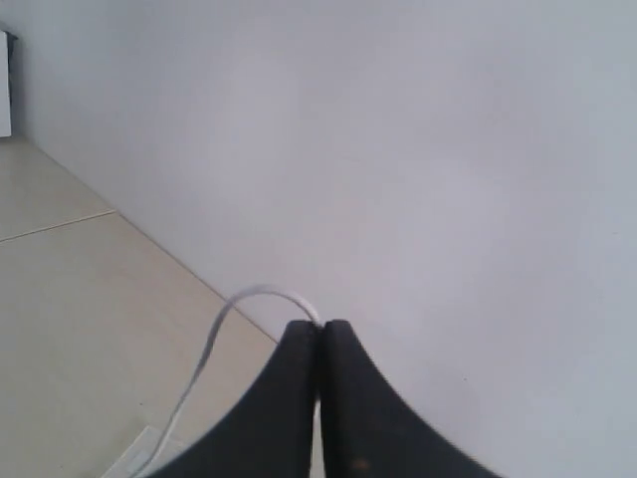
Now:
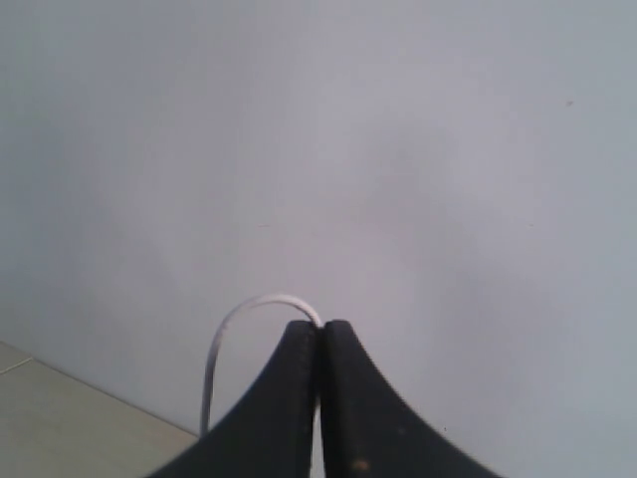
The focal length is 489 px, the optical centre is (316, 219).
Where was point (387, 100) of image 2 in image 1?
[507, 74]
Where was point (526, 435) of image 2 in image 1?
[536, 404]
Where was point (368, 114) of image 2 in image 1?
[483, 82]
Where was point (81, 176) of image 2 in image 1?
[187, 64]
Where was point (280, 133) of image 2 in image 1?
[388, 77]
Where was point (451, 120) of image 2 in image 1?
[565, 112]
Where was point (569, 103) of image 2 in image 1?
out of view
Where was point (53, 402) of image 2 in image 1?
[128, 255]
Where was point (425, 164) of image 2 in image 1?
[524, 147]
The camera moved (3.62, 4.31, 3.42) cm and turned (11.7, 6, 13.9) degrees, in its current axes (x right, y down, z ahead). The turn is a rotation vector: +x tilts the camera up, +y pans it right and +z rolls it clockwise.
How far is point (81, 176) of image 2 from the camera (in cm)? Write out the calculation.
Match in image 1: (187, 64)
Lens distortion: small
With the camera's turn undone = (187, 64) rotated by (-11.7, -6, -13.9) degrees = (115, 205)
Parallax in x = 115 - 81 = 34 px
Pixels from centre = 115 - 316 = -201 px
Depth = (focal length · move right - pixels from centre · move ahead) / parallax = (489 · 3.62 - (-201) · 3.42) / 34 = (1770.18 - (-687.42)) / 34 = 2457.6 / 34 = 72.3 cm
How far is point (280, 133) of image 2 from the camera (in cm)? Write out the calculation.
Match in image 1: (388, 77)
Lens distortion: small
With the camera's turn undone = (388, 77) rotated by (-11.7, -6, -13.9) degrees = (312, 174)
Parallax in y = 174 - 133 = 41 px
Pixels from centre = 174 - 219 = -45 px
Depth = (focal length · move down - pixels from centre · move ahead) / parallax = (489 · 4.31 - (-45) · 3.42) / 41 = (2107.59 - (-153.9)) / 41 = 2261.49 / 41 = 55.2 cm
